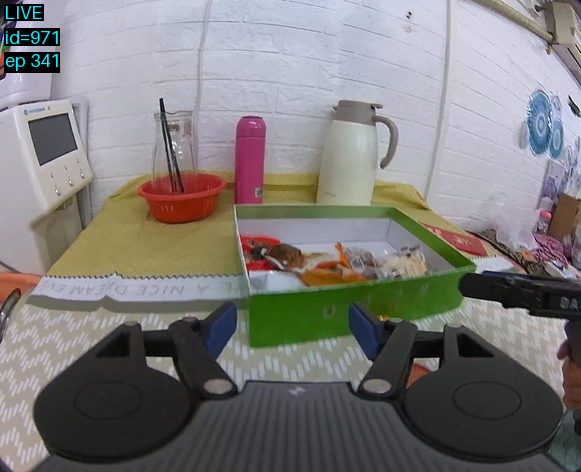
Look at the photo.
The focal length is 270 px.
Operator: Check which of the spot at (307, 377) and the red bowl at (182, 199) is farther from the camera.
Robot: red bowl at (182, 199)
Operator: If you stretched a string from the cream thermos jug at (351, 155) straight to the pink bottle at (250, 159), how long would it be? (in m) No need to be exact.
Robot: 0.21
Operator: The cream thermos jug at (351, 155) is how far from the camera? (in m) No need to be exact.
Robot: 0.54
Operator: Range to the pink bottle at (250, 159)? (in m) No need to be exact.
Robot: 0.53
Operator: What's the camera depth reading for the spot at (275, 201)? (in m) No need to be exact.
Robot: 0.62
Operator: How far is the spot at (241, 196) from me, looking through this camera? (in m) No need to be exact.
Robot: 0.56
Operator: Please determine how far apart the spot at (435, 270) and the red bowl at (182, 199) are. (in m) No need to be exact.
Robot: 0.42
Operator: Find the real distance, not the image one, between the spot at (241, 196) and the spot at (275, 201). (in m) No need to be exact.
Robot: 0.09
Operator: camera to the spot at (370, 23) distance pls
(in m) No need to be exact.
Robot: 0.51
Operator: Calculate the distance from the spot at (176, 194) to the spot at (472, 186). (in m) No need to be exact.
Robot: 0.91
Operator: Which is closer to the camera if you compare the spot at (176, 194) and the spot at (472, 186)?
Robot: spot at (176, 194)
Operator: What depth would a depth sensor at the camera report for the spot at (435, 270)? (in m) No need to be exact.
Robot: 0.35
